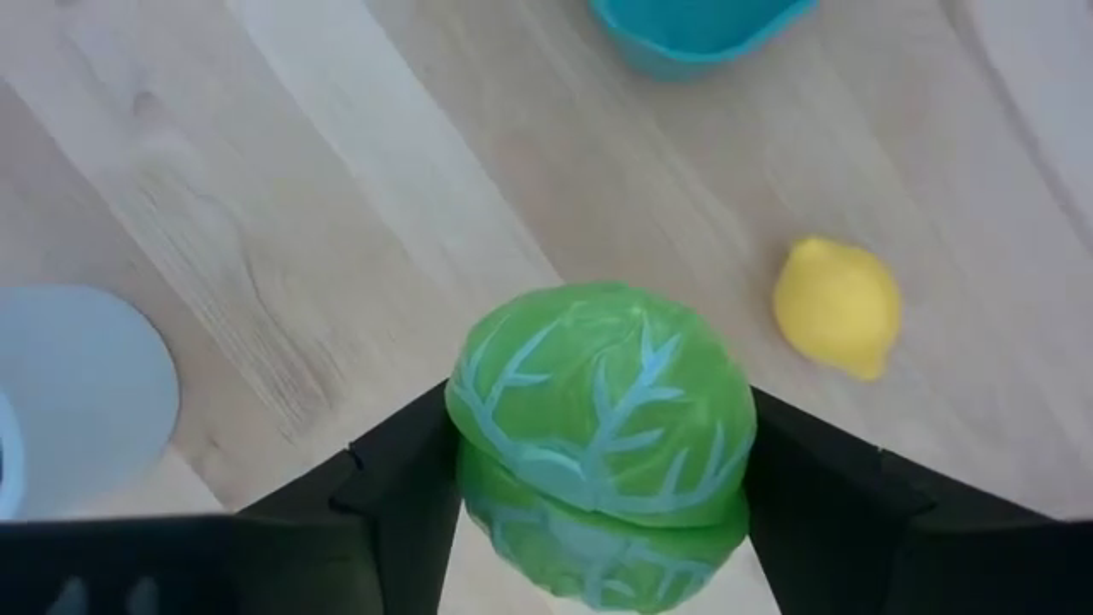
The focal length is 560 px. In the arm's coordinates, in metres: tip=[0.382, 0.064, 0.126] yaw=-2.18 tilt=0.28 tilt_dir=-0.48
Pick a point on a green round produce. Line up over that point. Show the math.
Green round produce: at (598, 395)
Where the gripper would land: (602, 410)
Gap right in the picture ≈ -0.002 m
Gap up in the picture ≈ 0.010 m
Picture right, in the arm's axes = (cos(yaw), sin(yaw)) = (cos(-2.18), sin(-2.18)) = (-0.572, -0.820)
Picture up, in the arm's axes = (-sin(yaw), cos(yaw)) = (0.820, -0.572)
Move = gap right × picture right + gap up × picture up = -0.002 × (-0.572, -0.820) + 0.010 × (0.820, -0.572) = (0.009, -0.004) m
New position = tip + move = (0.382, 0.064) + (0.009, -0.004) = (0.391, 0.060) m
Length of the move = √(0.009² + (-0.004)²) = 0.010 m
Already lined up (within 0.02 m)? 0.010 < 0.02, so yes
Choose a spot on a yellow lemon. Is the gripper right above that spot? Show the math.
Yellow lemon: at (837, 291)
Where the gripper would land: (602, 410)
Gap right in the picture ≈ 0.089 m
Gap up in the picture ≈ 0.021 m
Picture right, in the arm's axes = (cos(yaw), sin(yaw)) = (cos(-2.18), sin(-2.18)) = (-0.572, -0.820)
Picture up, in the arm's axes = (-sin(yaw), cos(yaw)) = (0.820, -0.572)
Move = gap right × picture right + gap up × picture up = 0.089 × (-0.572, -0.820) + 0.021 × (0.820, -0.572) = (-0.034, -0.085) m
New position = tip + move = (0.382, 0.064) + (-0.034, -0.085) = (0.348, -0.021) m
Length of the move = √((-0.034)² + (-0.085)²) = 0.092 m
Lined up (within 0.02 m)? 0.092 ≥ 0.02, so no
